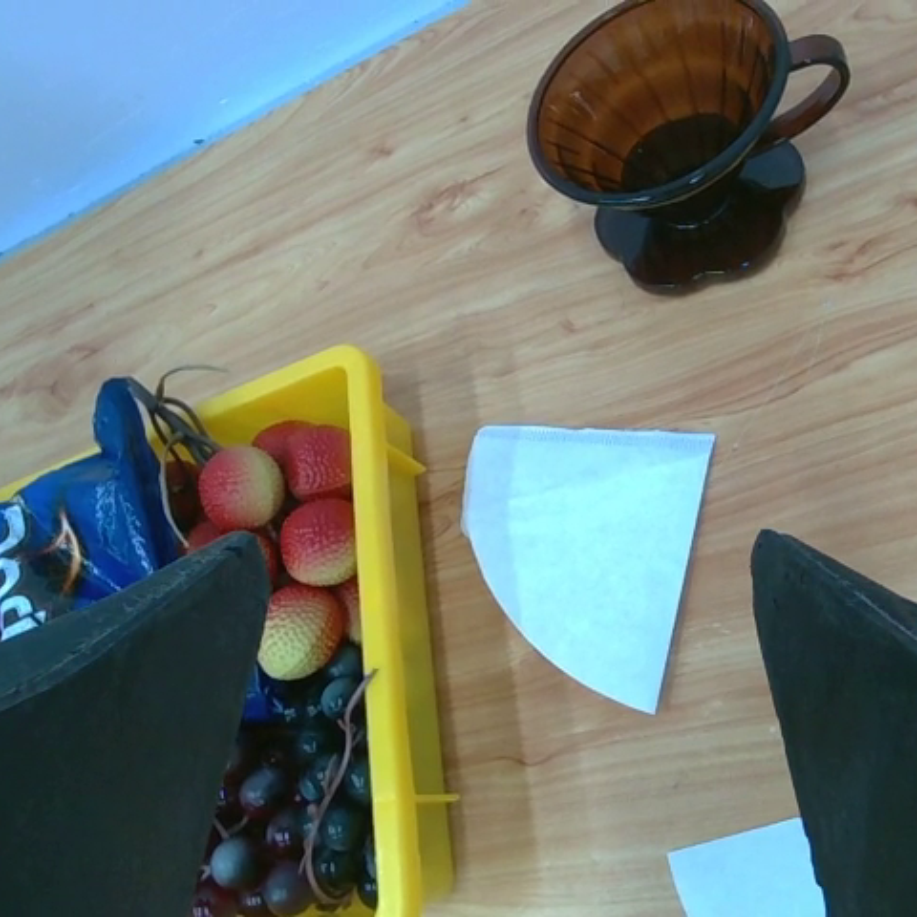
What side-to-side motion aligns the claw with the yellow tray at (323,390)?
left: 0.082 m

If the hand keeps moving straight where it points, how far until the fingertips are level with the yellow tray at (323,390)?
approx. 0.187 m

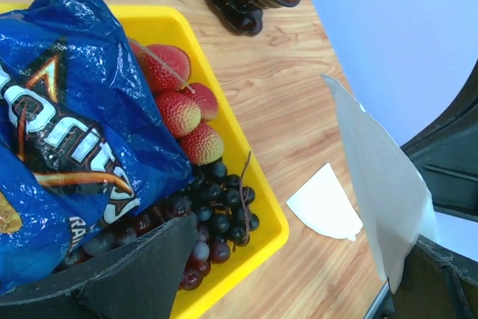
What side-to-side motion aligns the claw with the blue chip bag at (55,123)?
left: 0.121 m

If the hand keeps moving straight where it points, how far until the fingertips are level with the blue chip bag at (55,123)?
approx. 0.056 m

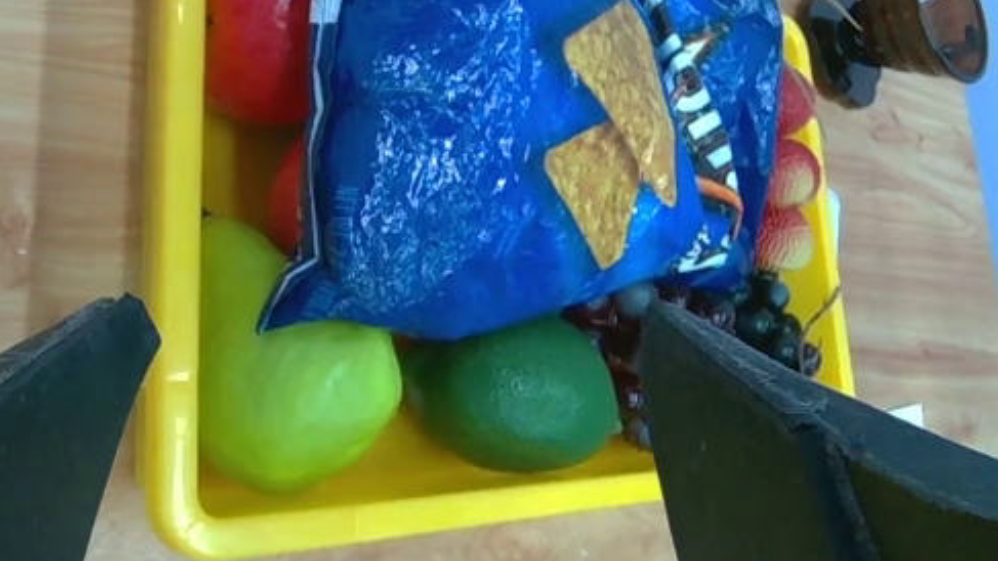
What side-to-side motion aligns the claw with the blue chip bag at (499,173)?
right: 0.033 m

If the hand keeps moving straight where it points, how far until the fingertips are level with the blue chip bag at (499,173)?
approx. 0.097 m

